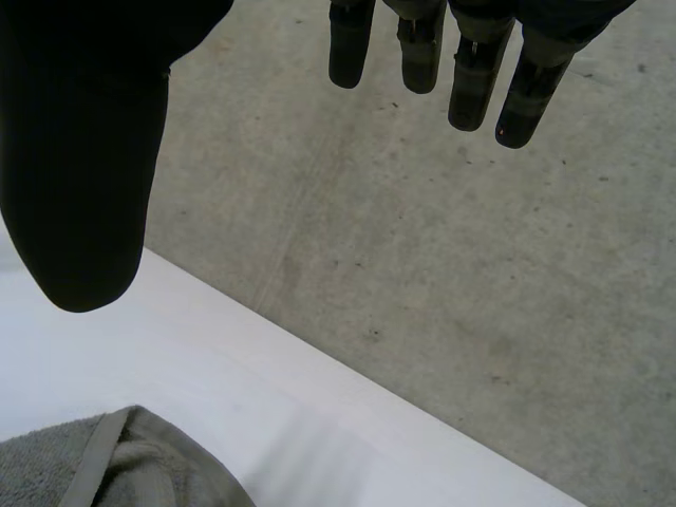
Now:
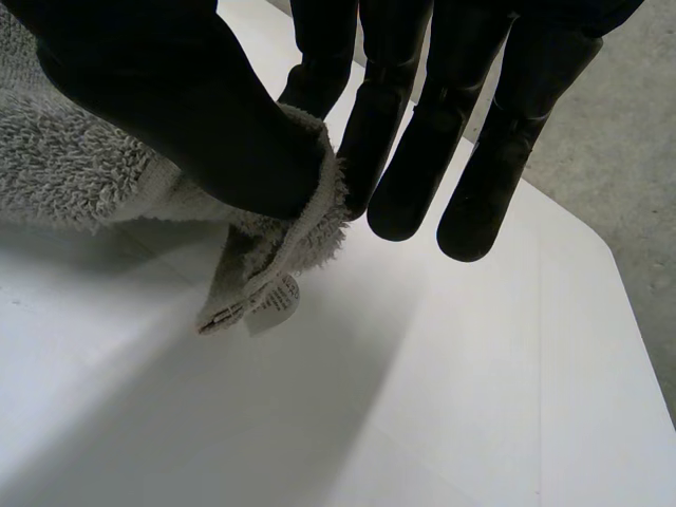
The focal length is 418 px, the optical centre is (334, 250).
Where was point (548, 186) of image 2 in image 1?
[540, 469]
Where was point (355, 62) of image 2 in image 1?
[343, 365]
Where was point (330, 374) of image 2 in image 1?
out of view
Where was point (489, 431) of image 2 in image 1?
out of view
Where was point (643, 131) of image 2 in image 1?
[609, 419]
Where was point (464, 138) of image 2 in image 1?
[453, 430]
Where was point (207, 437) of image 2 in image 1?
out of view
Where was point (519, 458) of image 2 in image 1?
out of view
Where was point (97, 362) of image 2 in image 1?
out of view
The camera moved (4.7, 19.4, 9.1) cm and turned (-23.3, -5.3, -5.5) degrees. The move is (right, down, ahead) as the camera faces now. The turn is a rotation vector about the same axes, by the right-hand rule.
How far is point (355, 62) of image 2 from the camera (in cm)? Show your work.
Match in image 1: (343, 365)
Lens distortion: small
Corrected for the turn = (343, 365) rotated by (23.3, 5.3, 5.5) degrees = (379, 194)
Disparity in y = 194 - 62 = 132 px
Pixels from centre = 194 - 250 = -56 px
Depth = (focal length * move down - pixels from centre * move ahead) / disparity = (418 * 19.4 - (-56) * 9.1) / 132 = (8109.2 - (-509.6)) / 132 = 8618.8 / 132 = 65.3 cm
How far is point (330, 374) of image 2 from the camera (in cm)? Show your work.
Match in image 1: out of view, so can't triangulate
Depth ~ 18.3 cm
